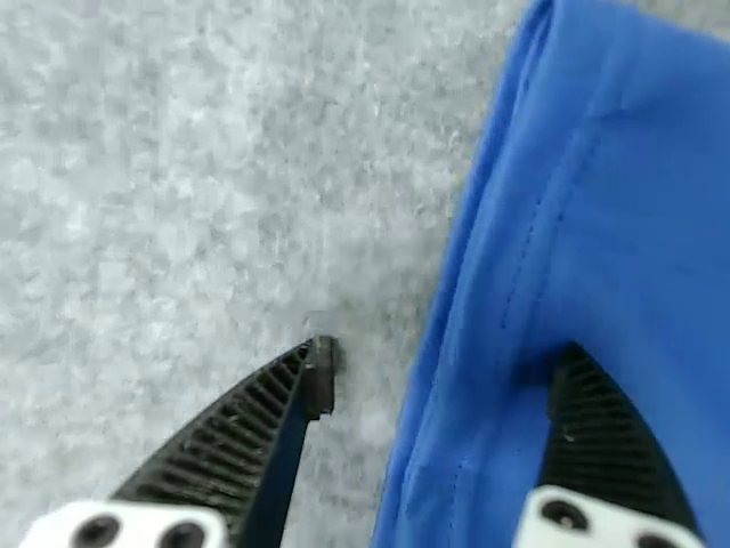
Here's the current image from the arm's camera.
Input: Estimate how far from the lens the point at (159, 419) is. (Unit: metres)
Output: 0.127
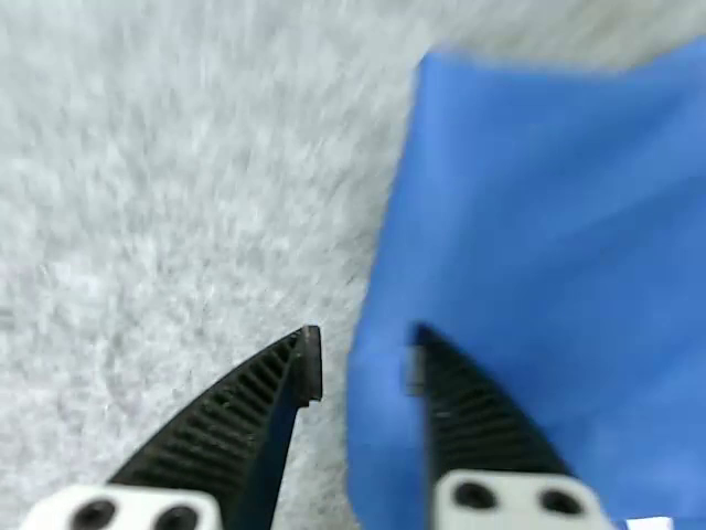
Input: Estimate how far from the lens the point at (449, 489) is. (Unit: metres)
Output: 0.073
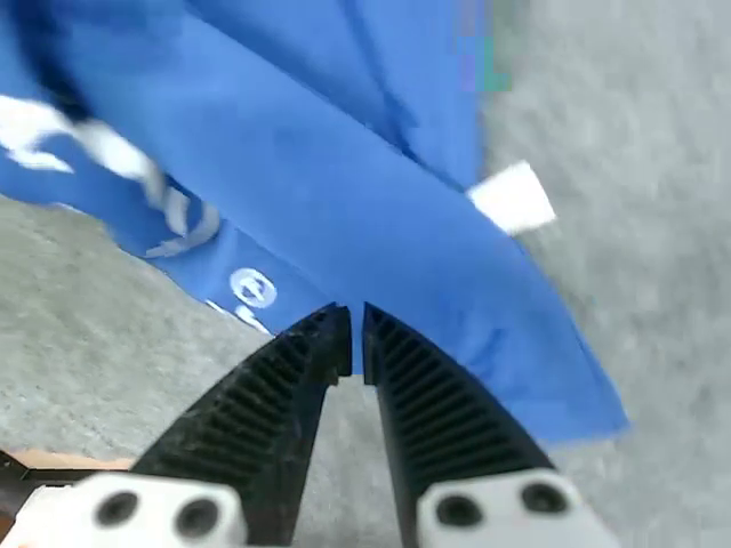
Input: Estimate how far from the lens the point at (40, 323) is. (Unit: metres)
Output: 0.207
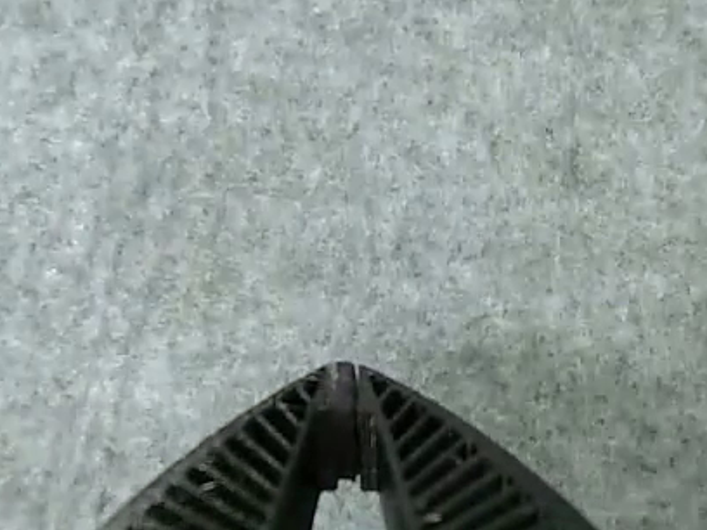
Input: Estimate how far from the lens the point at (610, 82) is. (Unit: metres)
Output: 0.159
